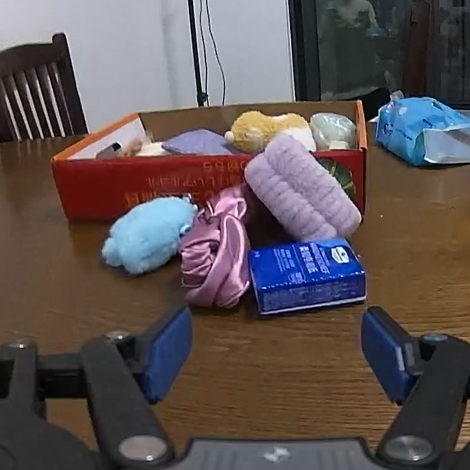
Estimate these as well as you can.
<question>To tow the light blue plush farther from the blue wipes pack at <429, 129>, which way should the robot drag it, right or left?</question>
<answer>left</answer>
<question>Which vertical edge of the picture, left or right, is furthest from the blue tissue pack at <307, 275>?</question>
<answer>left</answer>
<question>If paper is unrolled rightward across the image from beyond both, which of the blue tissue pack at <307, 275> or the blue wipes pack at <429, 129> vanishes under it second?</question>
<answer>the blue wipes pack</answer>
<question>Bucketing x into two bins where bin 0 is the left half, which does the light blue plush fall in, column 0 or column 1?</question>
<answer>column 0</answer>
